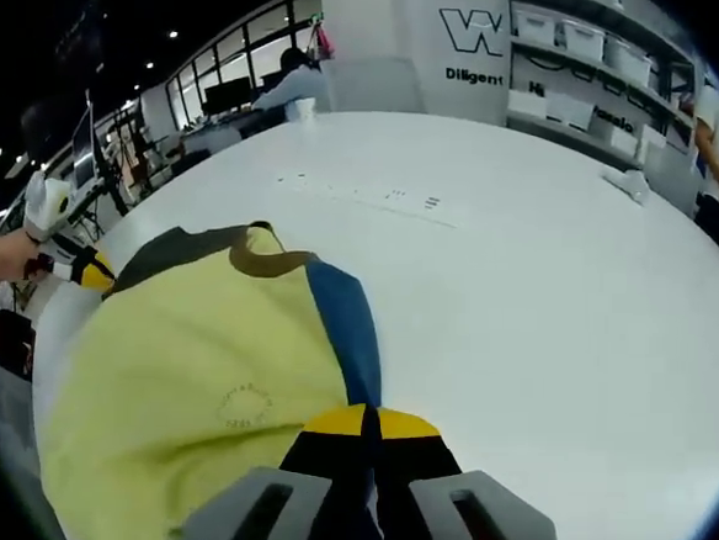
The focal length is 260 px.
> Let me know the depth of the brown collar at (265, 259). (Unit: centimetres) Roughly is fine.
20 centimetres
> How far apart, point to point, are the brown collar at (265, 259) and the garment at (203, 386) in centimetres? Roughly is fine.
11 centimetres
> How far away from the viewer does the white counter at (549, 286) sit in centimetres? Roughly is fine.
17 centimetres
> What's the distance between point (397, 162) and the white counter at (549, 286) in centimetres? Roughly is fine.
29 centimetres
